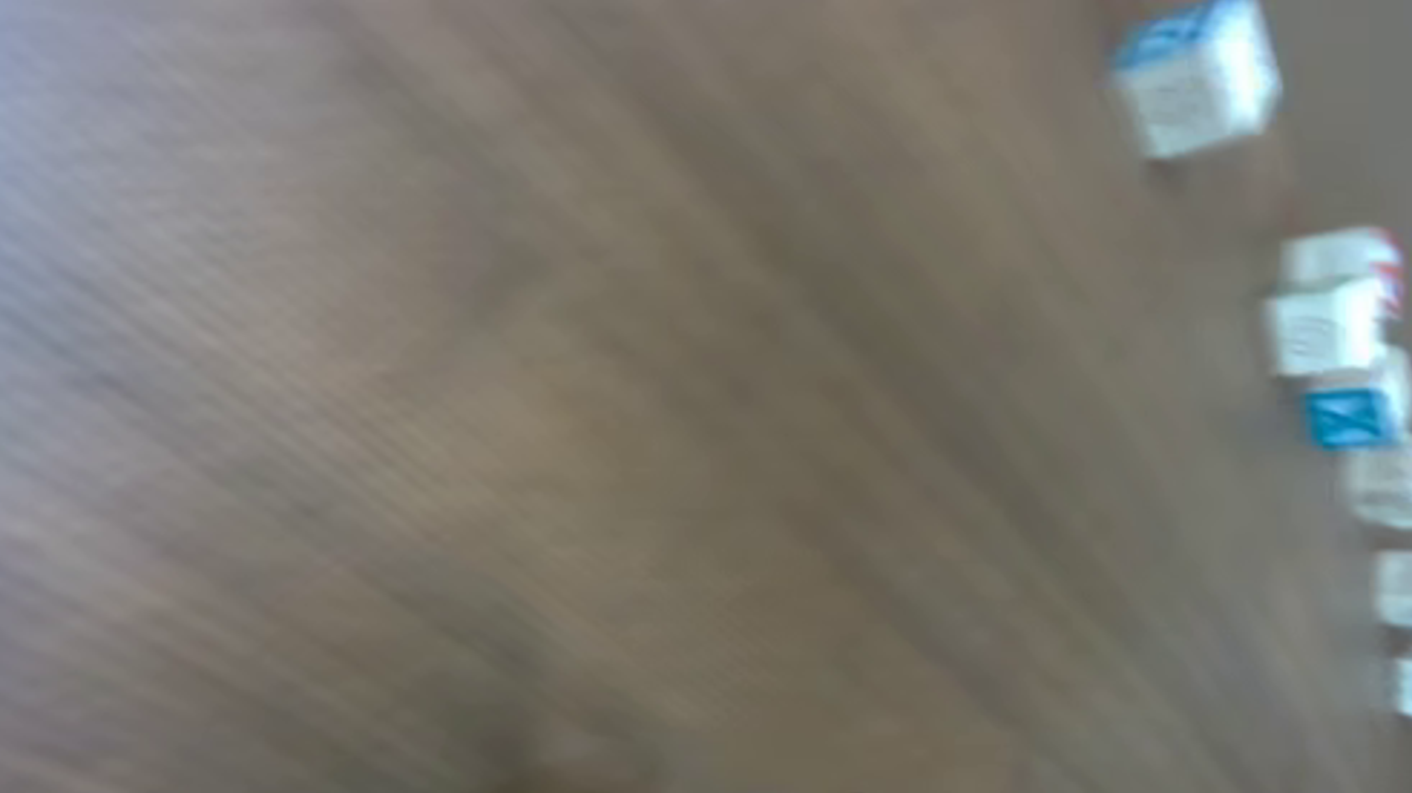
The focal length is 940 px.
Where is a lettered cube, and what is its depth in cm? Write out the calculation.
Location: (1324, 317)
Edge pixels: (1321, 289), (1334, 371)
Apparent size = √((1334 − 1321)² + (371 − 289)²) = 83 px
Real size ≈ 3.0 cm
Distance from the camera = focal length × real size ÷ apparent size = 940 × 3.0 ÷ 83 = 34.0 cm
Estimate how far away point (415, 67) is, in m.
0.127
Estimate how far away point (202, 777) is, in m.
0.109
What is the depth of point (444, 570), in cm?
13.0
